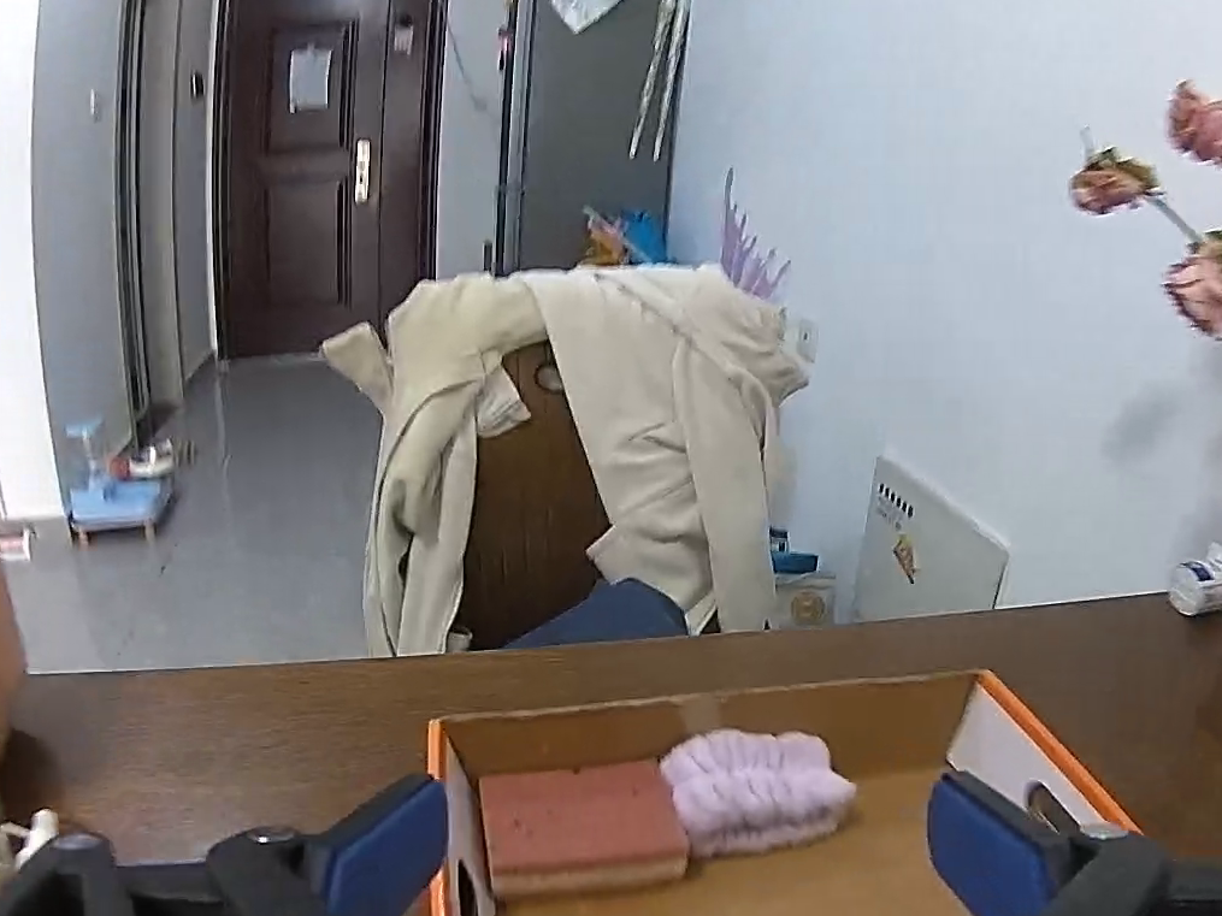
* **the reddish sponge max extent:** 10cm
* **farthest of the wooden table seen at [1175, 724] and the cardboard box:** The wooden table
